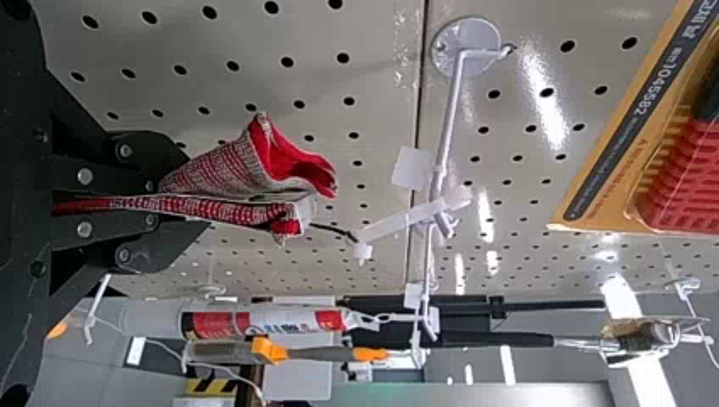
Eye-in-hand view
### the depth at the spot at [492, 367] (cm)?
It's roughly 236.5 centimetres from the lens.

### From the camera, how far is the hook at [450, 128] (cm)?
About 15.5 centimetres from the camera.

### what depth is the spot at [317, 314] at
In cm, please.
The depth is 27.8 centimetres.

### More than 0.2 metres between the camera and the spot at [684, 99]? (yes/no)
no

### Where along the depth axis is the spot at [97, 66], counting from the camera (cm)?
Depth: 19.2 centimetres.

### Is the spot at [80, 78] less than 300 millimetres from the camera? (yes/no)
yes

